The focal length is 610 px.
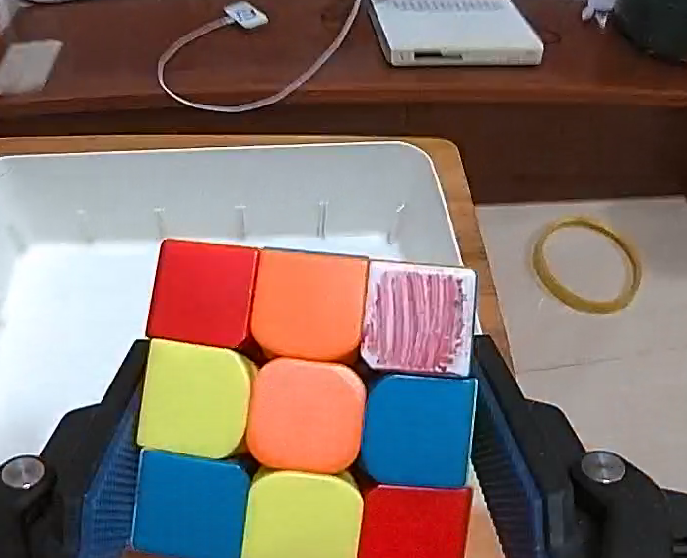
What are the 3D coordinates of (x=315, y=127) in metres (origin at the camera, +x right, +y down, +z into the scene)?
(-0.051, -0.280, 1.107)

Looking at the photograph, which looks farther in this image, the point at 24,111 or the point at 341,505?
the point at 24,111

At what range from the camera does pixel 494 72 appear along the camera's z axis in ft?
3.578

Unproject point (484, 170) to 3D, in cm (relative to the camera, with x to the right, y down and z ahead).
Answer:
(30.2, -22.7, 126.0)

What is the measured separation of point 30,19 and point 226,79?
0.567m

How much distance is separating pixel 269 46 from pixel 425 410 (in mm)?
1114

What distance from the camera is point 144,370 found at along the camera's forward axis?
0.097m

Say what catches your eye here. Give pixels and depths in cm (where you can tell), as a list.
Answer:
- multicoloured puzzle cube [308, 414]: 9.2 cm
- wooden TV bench [313, 95]: 103.1 cm
- tape ring [588, 263]

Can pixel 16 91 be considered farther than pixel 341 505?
Yes

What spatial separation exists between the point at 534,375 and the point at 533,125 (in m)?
0.496

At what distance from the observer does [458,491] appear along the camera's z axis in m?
0.091

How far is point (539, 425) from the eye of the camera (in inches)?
3.41

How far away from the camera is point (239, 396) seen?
0.304 feet

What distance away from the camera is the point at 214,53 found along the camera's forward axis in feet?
3.533

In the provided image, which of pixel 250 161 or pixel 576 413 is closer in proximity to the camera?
pixel 250 161

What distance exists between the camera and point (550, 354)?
1.147 meters

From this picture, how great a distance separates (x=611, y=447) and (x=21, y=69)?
4.421ft

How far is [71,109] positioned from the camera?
0.994m
